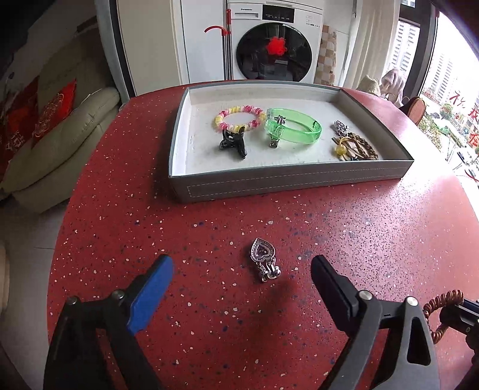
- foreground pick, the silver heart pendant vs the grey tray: The silver heart pendant.
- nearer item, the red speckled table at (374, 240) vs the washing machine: The red speckled table.
